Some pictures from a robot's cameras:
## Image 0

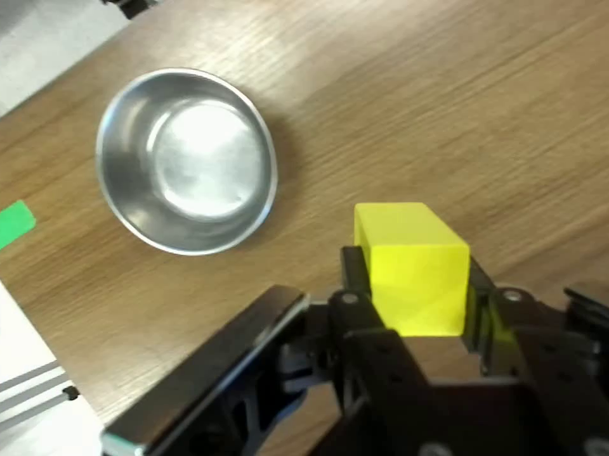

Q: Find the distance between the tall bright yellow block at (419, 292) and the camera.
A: 14.3 centimeters
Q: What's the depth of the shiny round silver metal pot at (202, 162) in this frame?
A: 34.6 centimeters
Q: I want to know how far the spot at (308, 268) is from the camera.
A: 36.0 centimeters
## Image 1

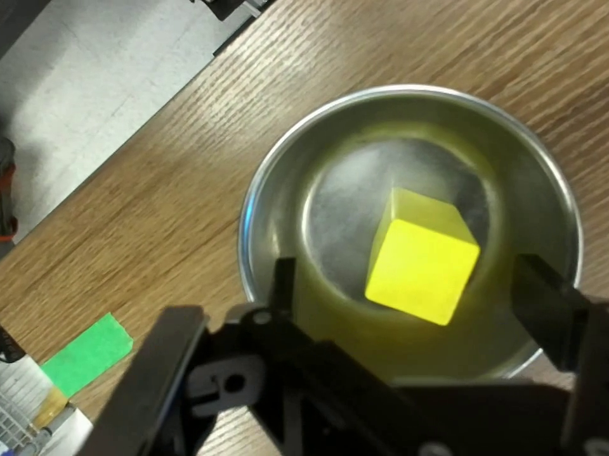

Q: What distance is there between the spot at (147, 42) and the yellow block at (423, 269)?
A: 89.0 centimeters
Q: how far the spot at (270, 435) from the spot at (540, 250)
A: 11.8 centimeters
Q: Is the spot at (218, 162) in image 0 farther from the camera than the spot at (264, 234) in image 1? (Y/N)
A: Y
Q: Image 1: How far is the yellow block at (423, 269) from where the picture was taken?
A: 15.8 centimeters
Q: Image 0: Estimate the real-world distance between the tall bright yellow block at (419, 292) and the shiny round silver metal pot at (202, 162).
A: 24.1 centimeters
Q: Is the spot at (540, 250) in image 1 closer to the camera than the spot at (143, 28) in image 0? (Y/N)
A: Y
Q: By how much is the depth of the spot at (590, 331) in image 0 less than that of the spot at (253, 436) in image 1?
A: 14.4 centimeters
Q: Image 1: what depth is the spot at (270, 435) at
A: 11.0 centimeters
